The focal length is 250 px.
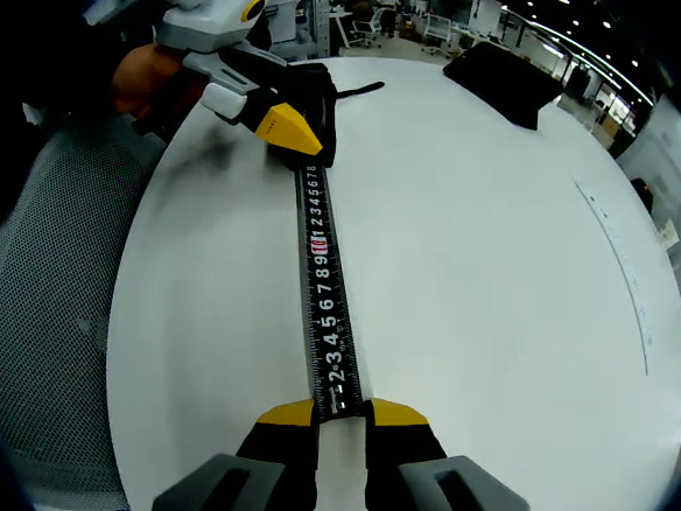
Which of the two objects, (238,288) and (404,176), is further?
(404,176)

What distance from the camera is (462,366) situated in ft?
0.41

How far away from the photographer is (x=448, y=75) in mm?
366

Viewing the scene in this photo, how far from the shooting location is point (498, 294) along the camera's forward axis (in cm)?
14.8

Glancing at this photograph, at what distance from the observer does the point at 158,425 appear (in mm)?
103

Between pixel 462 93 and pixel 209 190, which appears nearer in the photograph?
pixel 209 190

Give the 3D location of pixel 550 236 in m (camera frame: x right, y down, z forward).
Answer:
(0.201, -0.024, 0.173)

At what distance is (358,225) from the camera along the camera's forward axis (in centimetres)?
17.4

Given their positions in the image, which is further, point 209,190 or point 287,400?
point 209,190

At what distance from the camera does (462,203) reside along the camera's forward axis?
0.19 m

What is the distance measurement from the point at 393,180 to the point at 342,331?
0.13m

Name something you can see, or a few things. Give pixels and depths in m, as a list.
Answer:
- blade [322,285]: 0.135 m
- case [313,98]: 0.175 m

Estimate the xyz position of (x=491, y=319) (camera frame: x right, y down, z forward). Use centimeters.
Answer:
(10.2, 4.1, 14.0)

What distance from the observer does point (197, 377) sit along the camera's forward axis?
0.12m

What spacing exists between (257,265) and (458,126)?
0.886ft

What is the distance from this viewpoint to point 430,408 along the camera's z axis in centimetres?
11.5

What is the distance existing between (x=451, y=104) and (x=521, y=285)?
0.27m

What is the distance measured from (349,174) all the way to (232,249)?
11.1 cm
